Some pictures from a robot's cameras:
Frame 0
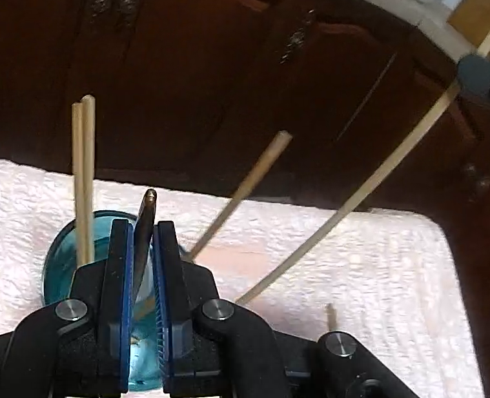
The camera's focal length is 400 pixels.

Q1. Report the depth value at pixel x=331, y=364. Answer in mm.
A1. 73 millimetres

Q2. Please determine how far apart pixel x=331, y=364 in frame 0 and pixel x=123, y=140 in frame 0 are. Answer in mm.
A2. 879 millimetres

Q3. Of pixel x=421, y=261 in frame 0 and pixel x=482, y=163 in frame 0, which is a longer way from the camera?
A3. pixel x=482, y=163 in frame 0

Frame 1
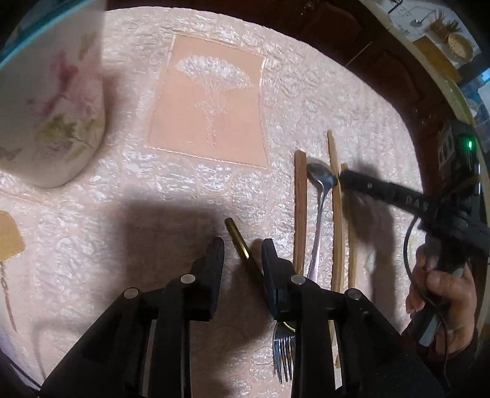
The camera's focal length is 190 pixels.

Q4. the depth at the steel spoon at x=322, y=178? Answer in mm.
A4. 174 millimetres

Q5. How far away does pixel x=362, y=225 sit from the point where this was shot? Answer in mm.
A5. 187 millimetres

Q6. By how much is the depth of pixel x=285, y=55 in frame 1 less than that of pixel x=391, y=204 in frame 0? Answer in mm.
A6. 930 millimetres

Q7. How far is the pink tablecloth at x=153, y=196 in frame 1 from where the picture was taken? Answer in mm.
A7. 116 millimetres

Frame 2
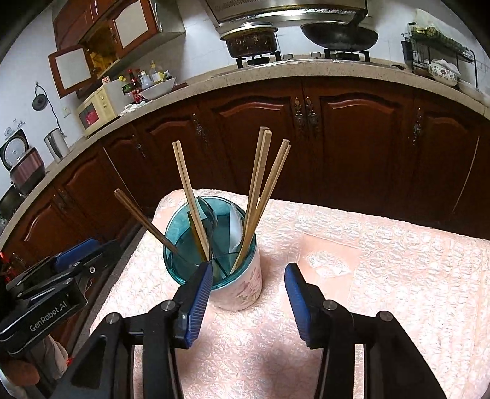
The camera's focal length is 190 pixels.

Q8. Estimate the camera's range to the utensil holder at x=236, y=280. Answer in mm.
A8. 192 millimetres

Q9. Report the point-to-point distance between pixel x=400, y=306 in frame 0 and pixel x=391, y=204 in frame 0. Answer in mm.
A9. 600 millimetres

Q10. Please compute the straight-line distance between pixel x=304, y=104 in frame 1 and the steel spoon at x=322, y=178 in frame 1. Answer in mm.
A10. 91 millimetres

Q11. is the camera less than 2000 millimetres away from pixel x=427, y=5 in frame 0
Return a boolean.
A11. true

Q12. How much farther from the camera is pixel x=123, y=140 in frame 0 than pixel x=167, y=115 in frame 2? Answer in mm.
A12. 146 millimetres

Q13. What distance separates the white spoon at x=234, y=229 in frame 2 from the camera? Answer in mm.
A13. 248 millimetres

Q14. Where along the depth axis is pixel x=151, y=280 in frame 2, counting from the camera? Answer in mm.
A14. 333 millimetres

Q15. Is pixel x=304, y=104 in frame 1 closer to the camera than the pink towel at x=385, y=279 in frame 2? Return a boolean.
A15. true

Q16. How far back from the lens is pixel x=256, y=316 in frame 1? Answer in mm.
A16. 118 millimetres

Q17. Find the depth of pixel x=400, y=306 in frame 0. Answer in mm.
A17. 543 millimetres

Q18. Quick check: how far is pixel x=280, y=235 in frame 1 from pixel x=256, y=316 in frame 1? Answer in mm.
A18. 65 millimetres

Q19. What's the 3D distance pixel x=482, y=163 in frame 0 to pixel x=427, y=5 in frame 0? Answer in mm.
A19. 644 millimetres

